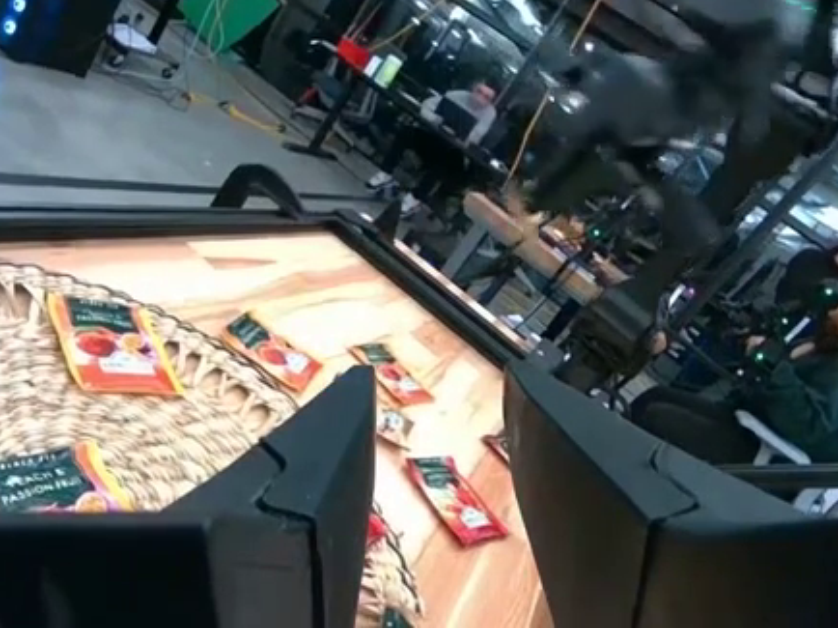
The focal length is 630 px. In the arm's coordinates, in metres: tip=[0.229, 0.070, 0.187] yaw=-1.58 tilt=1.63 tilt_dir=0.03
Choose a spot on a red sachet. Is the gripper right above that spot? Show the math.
Red sachet: pixel (468, 518)
Going straight down, the gripper lands: below the image
Gap right in the image ≈ 0.169 m
Gap up in the image ≈ 0.279 m
Image right, in the arm's axes = (cos(yaw), sin(yaw)) = (cos(-1.58), sin(-1.58)) = (-0.009, -1.000)
Image up, in the arm's axes = (-sin(yaw), cos(yaw)) = (1.000, -0.009)
Move = gap right * image right + gap up * image up = 0.169 * (-0.009, -1.000) + 0.279 * (1.000, -0.009) = (0.277, -0.172) m
New position = tip + move = (0.229, 0.070) + (0.277, -0.172) = (0.506, -0.102) m
Distance to move = sqrt(0.277^2 + (-0.172)^2) = 0.326 m
Lined up (within 0.02 m)? 0.326 >= 0.02, so no
